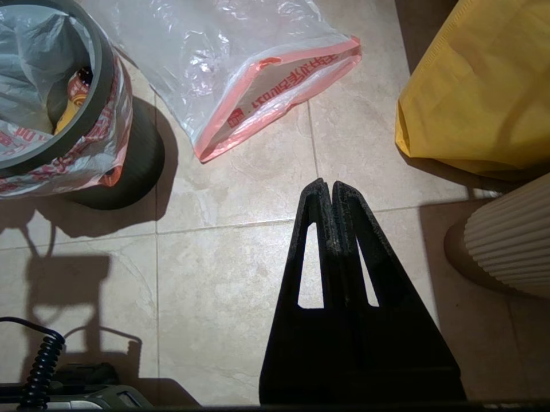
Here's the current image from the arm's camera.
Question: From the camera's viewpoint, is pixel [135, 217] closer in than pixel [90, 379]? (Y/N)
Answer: N

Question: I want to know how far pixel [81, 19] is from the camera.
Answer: 49.6 cm

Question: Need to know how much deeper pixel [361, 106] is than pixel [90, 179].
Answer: 20.5 cm

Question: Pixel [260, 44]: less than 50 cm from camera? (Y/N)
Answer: N

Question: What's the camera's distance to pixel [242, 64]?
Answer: 62.8 cm

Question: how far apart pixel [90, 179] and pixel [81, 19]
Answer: 20.9 cm

